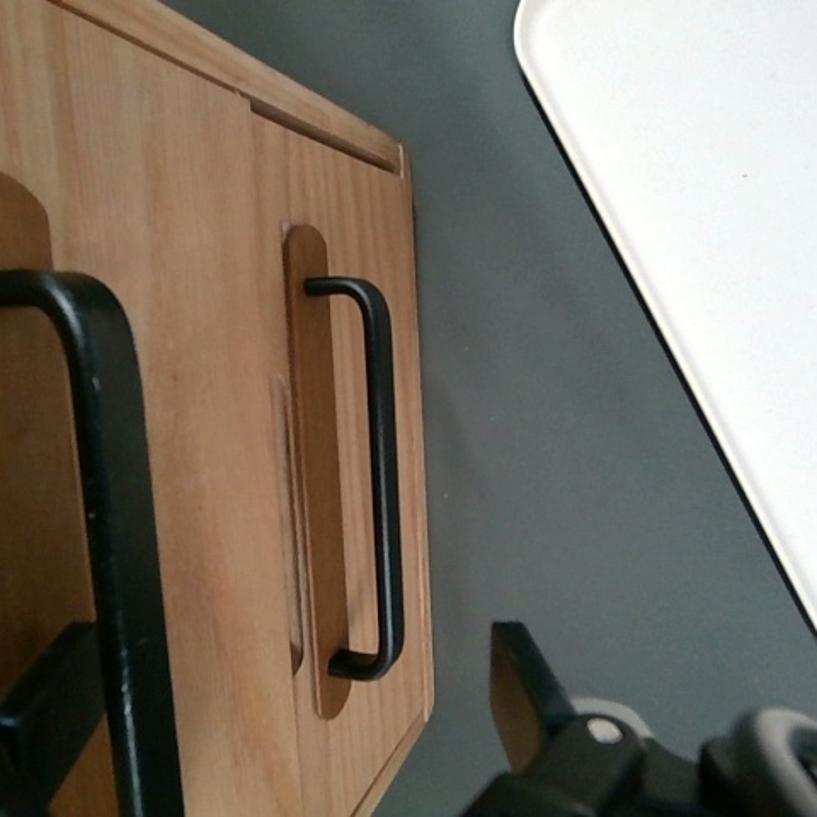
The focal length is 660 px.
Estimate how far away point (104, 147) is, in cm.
16.6
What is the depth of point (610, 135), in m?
0.319
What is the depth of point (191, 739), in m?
0.194
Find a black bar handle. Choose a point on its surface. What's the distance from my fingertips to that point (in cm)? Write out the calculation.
Where the fingertips would meet: at (290, 634), depth ≈ 15.5 cm
Black bar handle: at (87, 315), depth ≈ 12.2 cm
Ahead = object depth - fingertip depth = 12.2 - 15.5 = -3.3 cm
Right of the fingertips ≈ -3.6 cm
Down from the fingertips ≈ -7.1 cm
Straight-line distance = √(ahead² + right² + down²) = √((-3.3)² + (-3.6)² + (-7.1)²) = 8.6 cm
